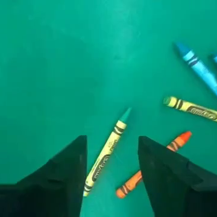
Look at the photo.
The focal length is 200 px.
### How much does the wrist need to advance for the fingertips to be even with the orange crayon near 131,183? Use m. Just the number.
0.049

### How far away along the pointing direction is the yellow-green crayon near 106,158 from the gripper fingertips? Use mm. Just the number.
53

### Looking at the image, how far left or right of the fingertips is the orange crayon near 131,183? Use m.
0.023 right

